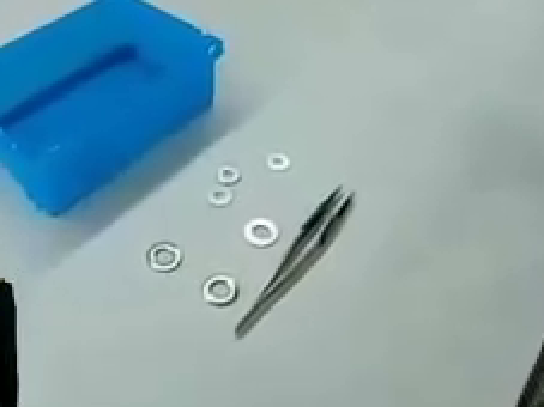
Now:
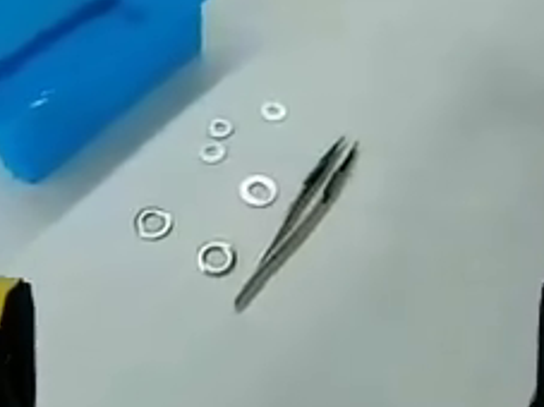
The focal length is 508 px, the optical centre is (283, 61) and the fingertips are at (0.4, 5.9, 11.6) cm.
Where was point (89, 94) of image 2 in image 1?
[108, 139]
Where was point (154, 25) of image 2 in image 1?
[170, 78]
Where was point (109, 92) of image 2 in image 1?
[127, 137]
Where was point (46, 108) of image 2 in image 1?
[69, 149]
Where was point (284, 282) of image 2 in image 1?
[282, 315]
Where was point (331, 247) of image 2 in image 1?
[328, 285]
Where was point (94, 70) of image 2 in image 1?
[116, 118]
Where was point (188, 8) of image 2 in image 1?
[202, 64]
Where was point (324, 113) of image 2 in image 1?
[325, 163]
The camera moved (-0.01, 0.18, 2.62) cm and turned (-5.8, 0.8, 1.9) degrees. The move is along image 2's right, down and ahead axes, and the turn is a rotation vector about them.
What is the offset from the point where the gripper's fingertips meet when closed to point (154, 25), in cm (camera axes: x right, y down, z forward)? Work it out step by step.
Same point in image 1: (170, 78)
Lens distortion: small
With the camera's turn undone = (170, 78) rotated by (5.8, -0.8, -1.9) degrees = (162, 30)
Disparity in x = 162 - 154 = 8 px, too small to triangulate
Depth ≈ 29.6 cm
Right of the camera ≈ -7.7 cm
Down from the camera ≈ -2.2 cm
Offset = (right, down, depth) - fingertips = (-7.7, -2.2, 29.6) - (0.4, 5.9, 11.6) = (-8.1, -8.1, 18.0) cm
Between the fingers? no
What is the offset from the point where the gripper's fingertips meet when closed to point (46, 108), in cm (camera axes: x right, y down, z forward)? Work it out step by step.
Same point in image 1: (69, 149)
Lens distortion: too large to triangulate
Depth ≈ 23.9 cm
Right of the camera ≈ -12.1 cm
Down from the camera ≈ 2.4 cm
Offset = (right, down, depth) - fingertips = (-12.1, 2.4, 23.9) - (0.4, 5.9, 11.6) = (-12.5, -3.5, 12.3) cm
Between the fingers? no
